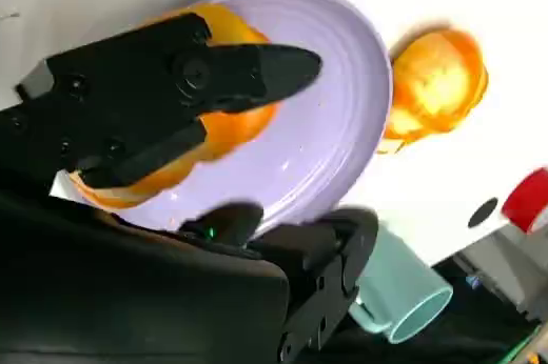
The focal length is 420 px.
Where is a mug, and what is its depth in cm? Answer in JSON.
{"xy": [404, 294], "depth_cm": 37.3}
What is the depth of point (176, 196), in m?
0.265
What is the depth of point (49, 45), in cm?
17.3
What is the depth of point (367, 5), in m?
0.249
